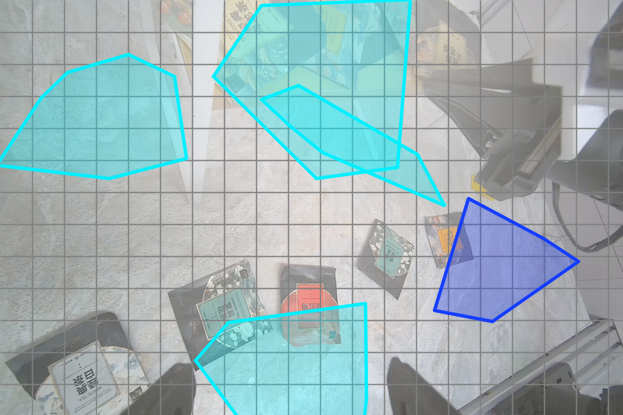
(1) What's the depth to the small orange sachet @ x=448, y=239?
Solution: 40.9 centimeters
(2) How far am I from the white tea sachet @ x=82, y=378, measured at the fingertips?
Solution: 23.1 centimeters
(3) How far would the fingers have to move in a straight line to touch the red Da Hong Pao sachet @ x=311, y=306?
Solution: 20.7 centimeters
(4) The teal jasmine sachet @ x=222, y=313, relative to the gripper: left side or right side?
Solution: left
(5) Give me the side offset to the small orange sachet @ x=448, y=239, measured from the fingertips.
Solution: 25.6 centimeters to the right
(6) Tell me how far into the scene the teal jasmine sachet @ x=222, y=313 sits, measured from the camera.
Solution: 26.4 centimeters
